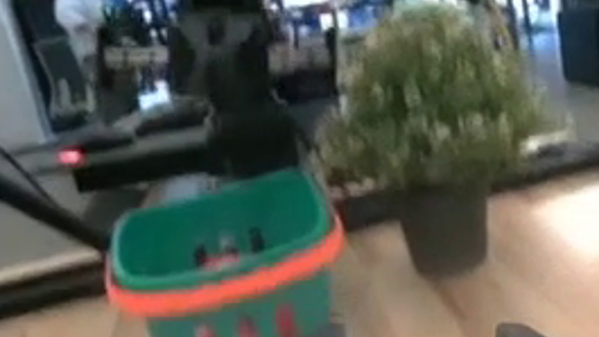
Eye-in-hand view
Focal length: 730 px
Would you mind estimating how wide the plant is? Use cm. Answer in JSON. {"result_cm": 14.4}
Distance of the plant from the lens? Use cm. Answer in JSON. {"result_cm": 53.6}
